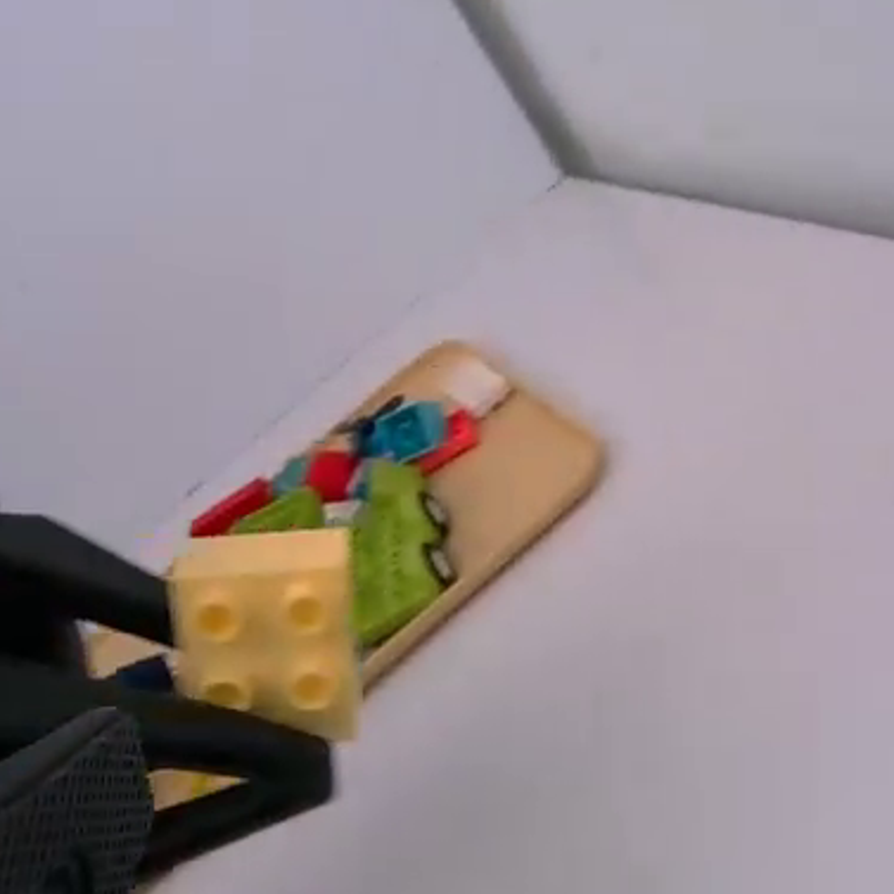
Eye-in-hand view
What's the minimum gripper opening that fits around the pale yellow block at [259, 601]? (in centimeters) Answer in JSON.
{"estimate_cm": 3.2}
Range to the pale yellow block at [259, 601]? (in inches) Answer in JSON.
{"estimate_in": 6.9}
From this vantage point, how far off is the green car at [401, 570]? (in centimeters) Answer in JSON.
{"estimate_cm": 48.5}
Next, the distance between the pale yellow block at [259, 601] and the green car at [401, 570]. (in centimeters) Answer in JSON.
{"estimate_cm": 31.3}
